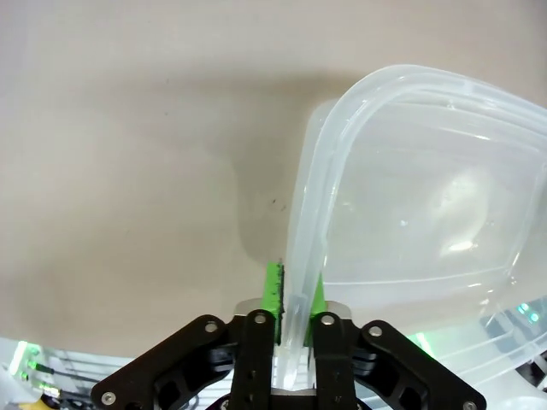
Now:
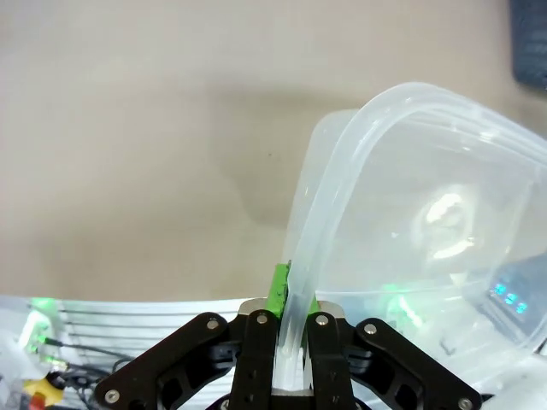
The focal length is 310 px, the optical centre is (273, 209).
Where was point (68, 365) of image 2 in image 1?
[61, 392]
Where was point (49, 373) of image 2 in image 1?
[42, 395]
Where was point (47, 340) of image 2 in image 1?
[38, 366]
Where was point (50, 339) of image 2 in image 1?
[42, 365]
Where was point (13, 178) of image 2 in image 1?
out of view
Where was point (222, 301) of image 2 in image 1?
hidden
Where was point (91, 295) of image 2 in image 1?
[70, 345]
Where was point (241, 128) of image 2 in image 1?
[236, 168]
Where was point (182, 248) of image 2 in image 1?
[167, 308]
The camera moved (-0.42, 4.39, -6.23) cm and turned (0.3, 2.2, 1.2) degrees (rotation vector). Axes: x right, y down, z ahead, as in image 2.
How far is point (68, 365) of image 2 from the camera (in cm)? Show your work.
Match in image 1: (61, 392)
Lens distortion: too large to triangulate
Depth ≈ 43.5 cm
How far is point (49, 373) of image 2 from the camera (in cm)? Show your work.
Match in image 1: (42, 395)
Lens distortion: too large to triangulate
Depth ≈ 46.7 cm
